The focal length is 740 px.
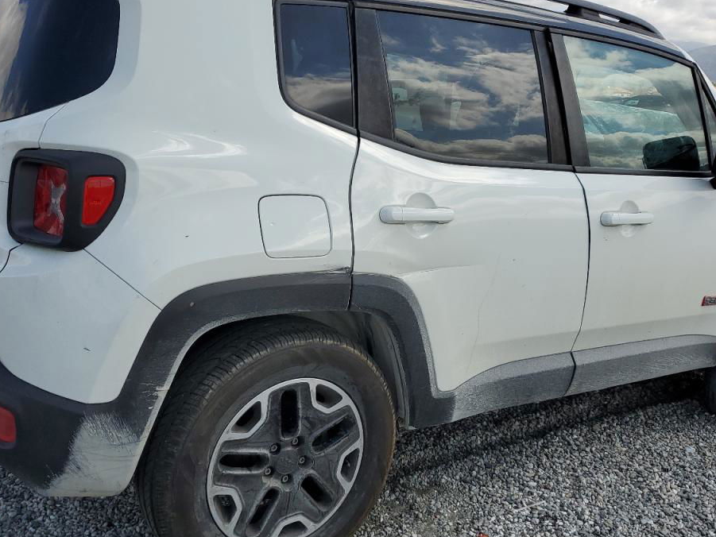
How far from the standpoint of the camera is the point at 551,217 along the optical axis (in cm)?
258

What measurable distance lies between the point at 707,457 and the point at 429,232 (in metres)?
1.93

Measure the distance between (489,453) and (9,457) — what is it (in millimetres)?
1968

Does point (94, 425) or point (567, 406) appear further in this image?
point (567, 406)

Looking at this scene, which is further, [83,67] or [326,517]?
[326,517]

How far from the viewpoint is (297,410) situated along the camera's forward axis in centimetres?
221

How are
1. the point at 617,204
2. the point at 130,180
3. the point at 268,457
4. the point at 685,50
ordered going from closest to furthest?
the point at 130,180, the point at 268,457, the point at 617,204, the point at 685,50

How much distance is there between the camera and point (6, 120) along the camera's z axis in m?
2.09

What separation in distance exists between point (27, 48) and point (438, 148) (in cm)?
127

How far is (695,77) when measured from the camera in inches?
129

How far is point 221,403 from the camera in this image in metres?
2.05

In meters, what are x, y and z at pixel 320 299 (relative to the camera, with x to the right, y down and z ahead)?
(-0.11, 0.09, 2.16)

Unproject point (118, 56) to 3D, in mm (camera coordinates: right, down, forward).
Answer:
(-636, -564, 1957)

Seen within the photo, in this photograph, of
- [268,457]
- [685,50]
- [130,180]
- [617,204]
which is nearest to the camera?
[130,180]

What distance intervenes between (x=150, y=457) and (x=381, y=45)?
4.69ft

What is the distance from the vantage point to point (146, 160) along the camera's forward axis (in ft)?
6.21

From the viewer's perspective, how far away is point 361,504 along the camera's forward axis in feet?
7.92

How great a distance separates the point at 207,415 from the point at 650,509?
1.82 metres

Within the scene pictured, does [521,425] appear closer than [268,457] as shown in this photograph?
No

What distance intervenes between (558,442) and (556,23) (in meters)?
1.83

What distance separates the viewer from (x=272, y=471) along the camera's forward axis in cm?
222

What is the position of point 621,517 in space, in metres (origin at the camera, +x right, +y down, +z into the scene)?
(1.00, 0.94, 2.79)

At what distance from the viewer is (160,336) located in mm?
1941
